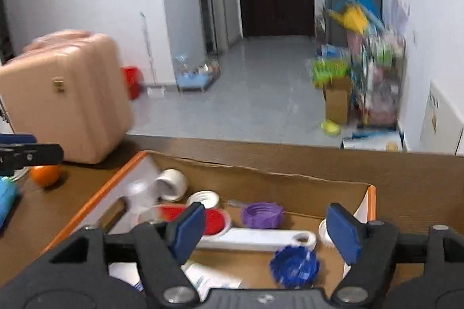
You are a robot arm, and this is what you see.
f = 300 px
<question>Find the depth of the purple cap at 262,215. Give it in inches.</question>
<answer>I'd estimate 14.0 inches.</answer>
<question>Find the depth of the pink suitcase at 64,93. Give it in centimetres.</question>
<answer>I'd say 41.6 centimetres.</answer>
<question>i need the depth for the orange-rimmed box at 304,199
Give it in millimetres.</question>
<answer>The depth is 364 millimetres.</answer>
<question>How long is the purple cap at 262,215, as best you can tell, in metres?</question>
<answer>My estimate is 0.053 metres.</answer>
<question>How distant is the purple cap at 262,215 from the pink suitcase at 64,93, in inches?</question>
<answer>Roughly 15.2 inches in a straight line.</answer>
